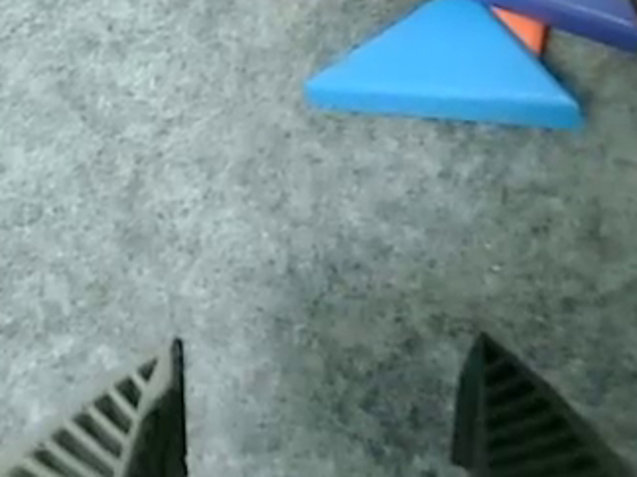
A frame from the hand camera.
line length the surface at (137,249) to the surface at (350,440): 50 millimetres
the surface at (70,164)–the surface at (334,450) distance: 71 millimetres
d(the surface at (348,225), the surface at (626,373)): 47 millimetres
